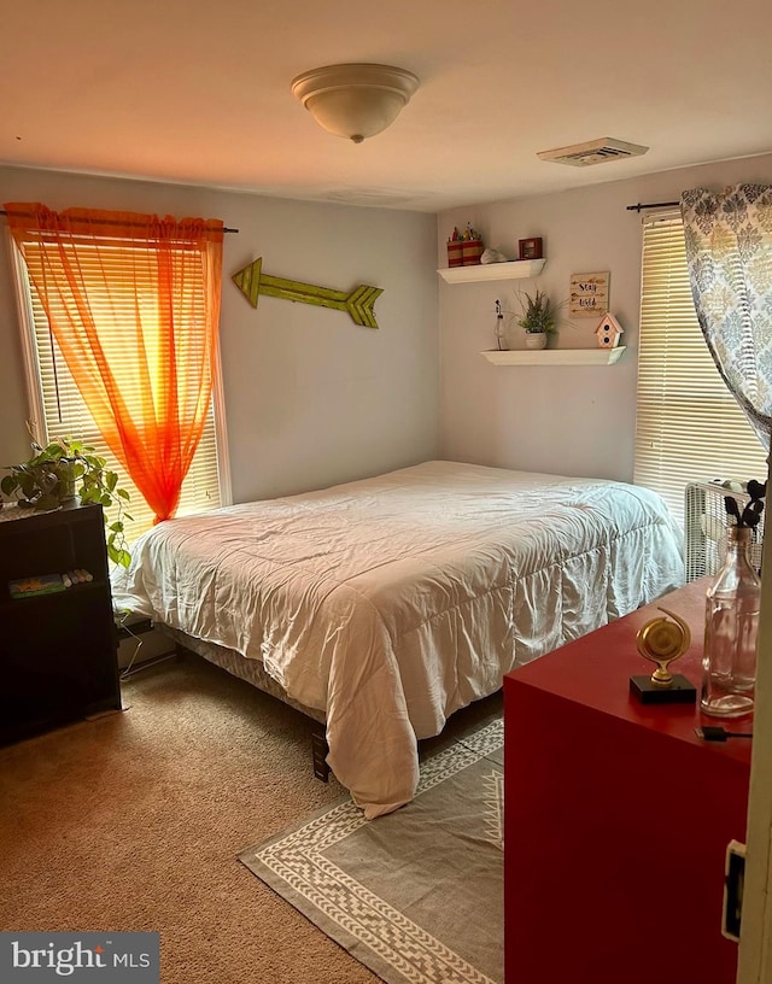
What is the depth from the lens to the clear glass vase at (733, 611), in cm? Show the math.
Opposite edges: (737, 526), (726, 718)
Real size across the view ≈ 31.0 cm
Size in the image = √((737 − 726)² + (718 − 526)²) = 192 px
Focal length ≈ 750 px
Depth = focal length × real size / size in the image = 750 × 31.0 / 192 = 121.1 cm
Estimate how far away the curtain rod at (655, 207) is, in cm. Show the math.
Opposite edges: (625, 209), (679, 205)
Real size across the view ≈ 26.2 cm
Size in the image = √((679 − 625)² + (209 − 205)²) = 54 px
Depth = focal length × real size / size in the image = 750 × 26.2 / 54 = 363.9 cm
